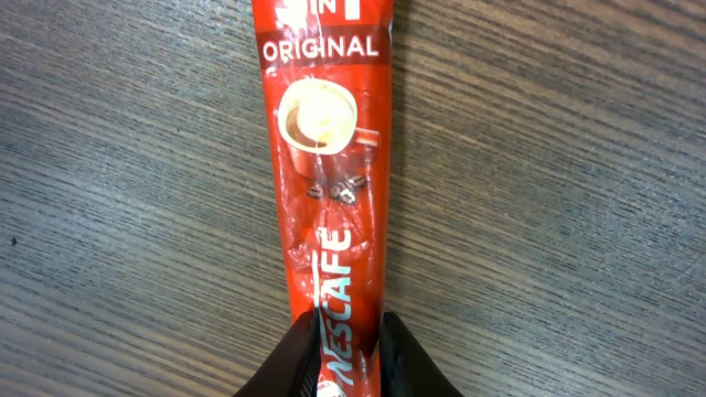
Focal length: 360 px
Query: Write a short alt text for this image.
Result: A red Nescafe Original coffee sachet lies on a wood-grain surface, with dark gripper tips at the bottom edge.
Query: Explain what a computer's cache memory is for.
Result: Cache memory keeps frequently used data close to the processor so it can be reached faster.
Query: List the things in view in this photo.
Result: A red Nescafe stick sachet, a wood-grain surface and two dark gripper tips are in view.
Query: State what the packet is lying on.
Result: a wood-grain surface
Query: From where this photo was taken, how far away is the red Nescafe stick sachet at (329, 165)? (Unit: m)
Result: The camera is separated from the red Nescafe stick sachet at (329, 165) by 0.076 m.
